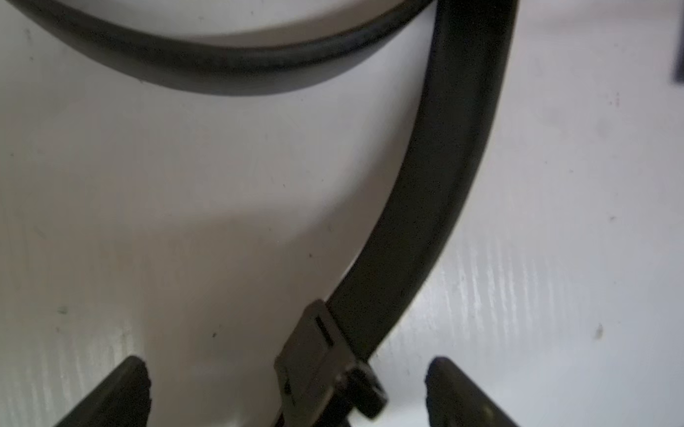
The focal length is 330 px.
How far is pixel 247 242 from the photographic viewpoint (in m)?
0.11

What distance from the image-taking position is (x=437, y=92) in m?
0.12

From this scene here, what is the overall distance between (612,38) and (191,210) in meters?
0.17

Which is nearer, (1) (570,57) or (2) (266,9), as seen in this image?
(2) (266,9)

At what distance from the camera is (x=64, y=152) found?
0.298 ft

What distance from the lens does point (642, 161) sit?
0.15 metres

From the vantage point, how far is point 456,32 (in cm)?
11.9

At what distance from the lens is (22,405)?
3.75 inches

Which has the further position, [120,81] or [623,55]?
[623,55]

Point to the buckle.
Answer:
(324, 384)

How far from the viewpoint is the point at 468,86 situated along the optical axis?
11.8 cm

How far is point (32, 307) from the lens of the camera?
9.3 cm

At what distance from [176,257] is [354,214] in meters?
0.06

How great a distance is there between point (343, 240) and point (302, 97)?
50mm

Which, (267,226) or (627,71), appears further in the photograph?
(627,71)

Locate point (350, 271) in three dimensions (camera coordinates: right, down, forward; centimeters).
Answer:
(0.2, 1.9, 12.2)

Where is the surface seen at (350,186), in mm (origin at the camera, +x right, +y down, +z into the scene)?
(2, -9, 120)

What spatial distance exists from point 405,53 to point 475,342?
106mm
